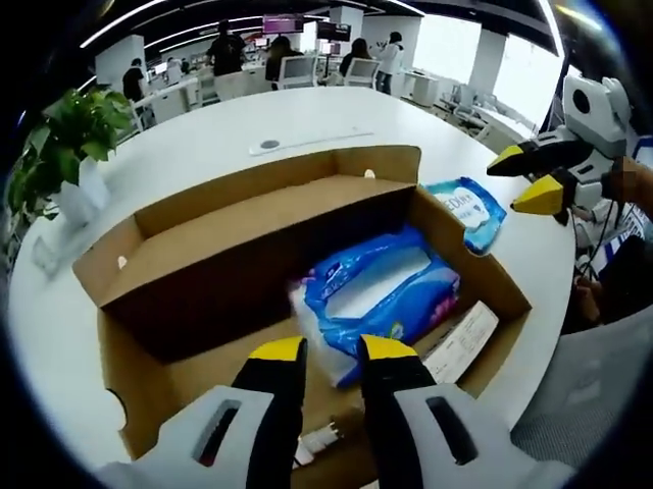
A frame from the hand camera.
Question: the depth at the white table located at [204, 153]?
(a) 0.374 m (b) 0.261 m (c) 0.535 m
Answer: a

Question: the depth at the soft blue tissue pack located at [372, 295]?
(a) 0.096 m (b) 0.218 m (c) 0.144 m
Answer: c

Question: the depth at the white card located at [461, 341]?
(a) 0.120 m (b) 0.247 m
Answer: a

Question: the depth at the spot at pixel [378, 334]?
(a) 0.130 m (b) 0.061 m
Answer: a

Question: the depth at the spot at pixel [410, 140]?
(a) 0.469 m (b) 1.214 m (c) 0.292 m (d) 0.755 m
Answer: a

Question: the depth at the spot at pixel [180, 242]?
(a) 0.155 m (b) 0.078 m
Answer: a

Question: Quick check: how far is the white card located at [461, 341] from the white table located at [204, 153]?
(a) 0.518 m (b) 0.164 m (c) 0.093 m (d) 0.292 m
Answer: a

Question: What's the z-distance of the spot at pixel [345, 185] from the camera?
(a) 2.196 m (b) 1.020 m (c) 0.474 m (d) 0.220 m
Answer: d

